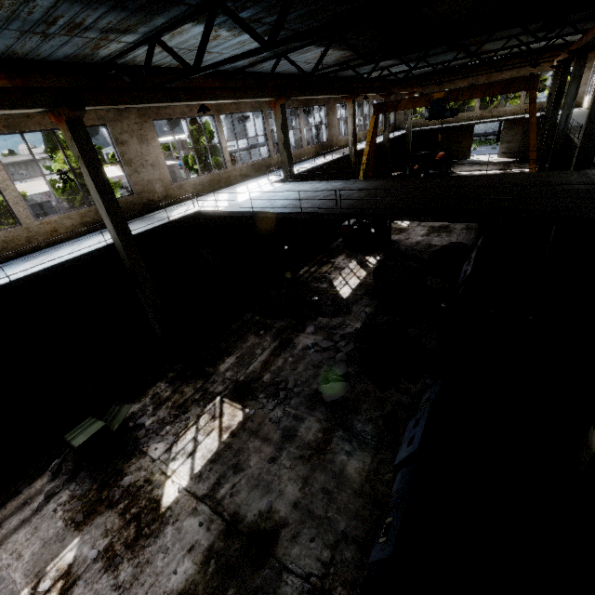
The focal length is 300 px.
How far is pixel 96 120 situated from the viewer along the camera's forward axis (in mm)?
11086

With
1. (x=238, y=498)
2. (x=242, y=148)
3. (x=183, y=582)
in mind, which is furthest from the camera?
(x=242, y=148)

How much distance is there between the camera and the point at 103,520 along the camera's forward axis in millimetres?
6270

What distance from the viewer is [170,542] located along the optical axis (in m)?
5.74

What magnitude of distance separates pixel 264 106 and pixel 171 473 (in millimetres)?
19425

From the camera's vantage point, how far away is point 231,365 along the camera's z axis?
9.89 m

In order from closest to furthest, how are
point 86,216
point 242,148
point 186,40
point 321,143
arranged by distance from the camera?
point 186,40 < point 86,216 < point 321,143 < point 242,148

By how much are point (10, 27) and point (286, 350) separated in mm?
11055

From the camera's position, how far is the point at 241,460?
6.98 meters

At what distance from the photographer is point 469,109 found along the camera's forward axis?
45.3m

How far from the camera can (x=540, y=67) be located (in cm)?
2925

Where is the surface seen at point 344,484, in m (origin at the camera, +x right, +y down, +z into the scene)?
(0.98, 3.90, 6.20)

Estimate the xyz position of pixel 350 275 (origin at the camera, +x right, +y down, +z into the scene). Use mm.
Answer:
(2519, -1048, 14266)

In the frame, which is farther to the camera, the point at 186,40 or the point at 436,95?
the point at 436,95

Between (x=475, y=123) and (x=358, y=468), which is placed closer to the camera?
(x=358, y=468)

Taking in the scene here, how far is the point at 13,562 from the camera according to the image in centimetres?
582

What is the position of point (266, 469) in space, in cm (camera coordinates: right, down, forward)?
(-70, 388, 670)

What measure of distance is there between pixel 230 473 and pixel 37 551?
3.90 meters

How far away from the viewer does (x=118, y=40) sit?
919 centimetres

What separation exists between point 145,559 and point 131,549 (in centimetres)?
39

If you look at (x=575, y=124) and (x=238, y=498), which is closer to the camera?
(x=238, y=498)

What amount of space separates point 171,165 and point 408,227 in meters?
30.9

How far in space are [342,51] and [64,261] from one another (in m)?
17.2
